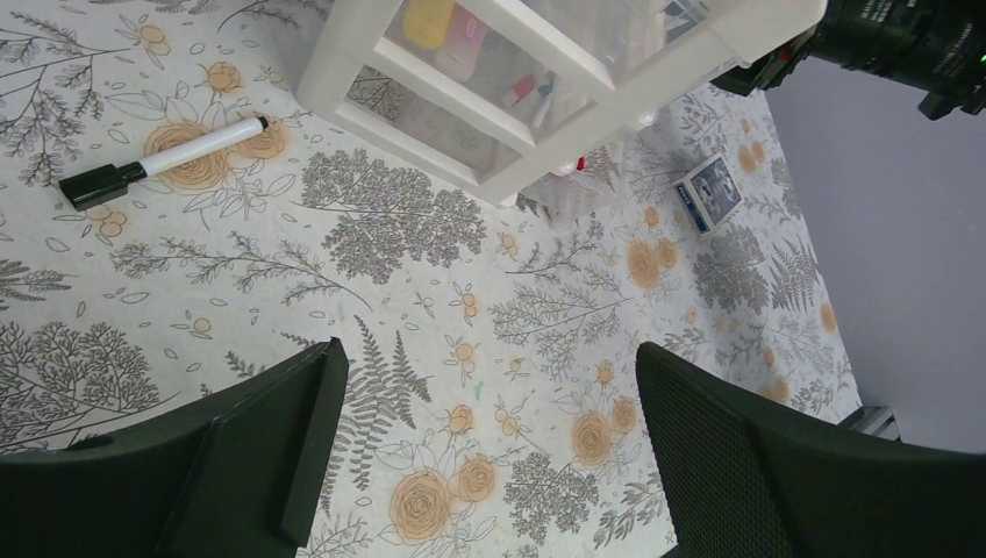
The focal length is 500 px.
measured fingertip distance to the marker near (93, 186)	8.5in
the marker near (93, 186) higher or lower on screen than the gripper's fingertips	higher
